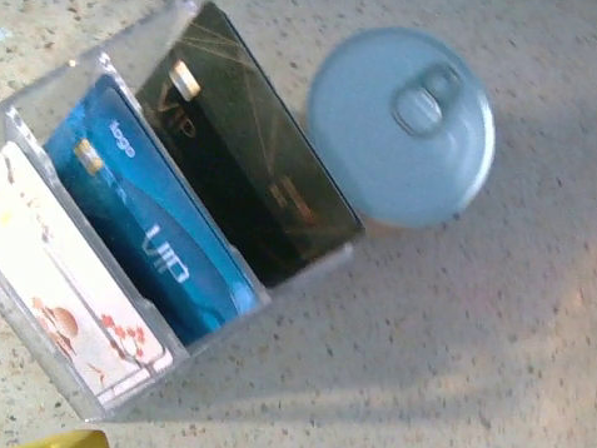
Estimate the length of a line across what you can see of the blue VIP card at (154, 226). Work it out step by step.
Actual size ≈ 8.8 cm
Opposite edges: (74, 110), (222, 325)
Size in pixels = √((222 − 74)² + (325 − 110)²) = 261 px
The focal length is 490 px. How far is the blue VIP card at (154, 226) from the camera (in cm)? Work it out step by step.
Distance = focal length × actual size ÷ size in pixels = 490 × 8.8 ÷ 261 = 16.5 cm
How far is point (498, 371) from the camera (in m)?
0.26
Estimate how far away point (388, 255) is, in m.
0.24
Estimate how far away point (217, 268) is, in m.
0.17
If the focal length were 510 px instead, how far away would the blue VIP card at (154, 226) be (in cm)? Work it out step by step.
Distance = focal length × actual size ÷ size in pixels = 510 × 8.8 ÷ 261 = 17.2 cm
